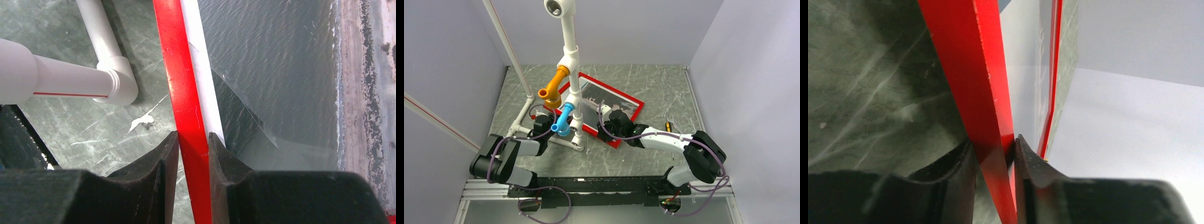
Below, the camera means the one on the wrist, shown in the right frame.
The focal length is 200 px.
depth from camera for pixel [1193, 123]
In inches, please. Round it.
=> 28 in.
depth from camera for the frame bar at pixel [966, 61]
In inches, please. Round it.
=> 3 in.
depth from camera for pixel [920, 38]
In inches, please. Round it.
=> 5 in.
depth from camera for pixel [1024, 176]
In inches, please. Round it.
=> 3 in.
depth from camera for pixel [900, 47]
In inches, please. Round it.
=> 5 in.
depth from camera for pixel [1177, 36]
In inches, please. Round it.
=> 22 in.
